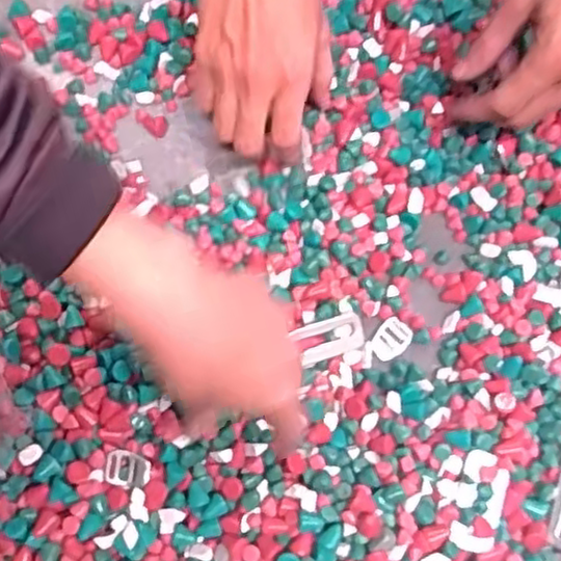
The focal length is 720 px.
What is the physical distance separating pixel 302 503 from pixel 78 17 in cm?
37.5

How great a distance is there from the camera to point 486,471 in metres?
0.453

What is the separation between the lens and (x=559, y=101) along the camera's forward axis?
463 millimetres

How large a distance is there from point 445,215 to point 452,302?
6.3 centimetres

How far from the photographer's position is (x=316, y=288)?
1.616 ft

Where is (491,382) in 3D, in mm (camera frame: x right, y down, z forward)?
(137, 68, 485)

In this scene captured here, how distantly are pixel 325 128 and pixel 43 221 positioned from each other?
30.1 centimetres

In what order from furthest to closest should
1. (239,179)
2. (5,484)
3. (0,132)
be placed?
(239,179) > (5,484) > (0,132)

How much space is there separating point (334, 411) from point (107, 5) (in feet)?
1.095

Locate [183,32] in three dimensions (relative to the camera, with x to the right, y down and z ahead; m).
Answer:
(-0.071, -0.178, 0.535)

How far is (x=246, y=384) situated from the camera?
32.9cm

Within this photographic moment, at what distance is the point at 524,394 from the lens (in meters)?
0.483

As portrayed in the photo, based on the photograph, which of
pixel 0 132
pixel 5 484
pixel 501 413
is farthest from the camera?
pixel 501 413

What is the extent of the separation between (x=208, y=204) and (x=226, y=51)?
0.106 metres

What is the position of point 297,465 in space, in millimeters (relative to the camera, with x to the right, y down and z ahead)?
(11, 119, 458)

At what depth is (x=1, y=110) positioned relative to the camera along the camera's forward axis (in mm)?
266

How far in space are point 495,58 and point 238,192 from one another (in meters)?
0.184

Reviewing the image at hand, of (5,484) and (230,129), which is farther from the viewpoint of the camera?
(230,129)

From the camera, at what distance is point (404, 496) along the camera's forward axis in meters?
0.448

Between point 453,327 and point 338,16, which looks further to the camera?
point 338,16

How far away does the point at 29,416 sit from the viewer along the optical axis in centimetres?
44.5

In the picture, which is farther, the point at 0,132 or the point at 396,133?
the point at 396,133

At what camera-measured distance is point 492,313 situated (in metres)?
0.509
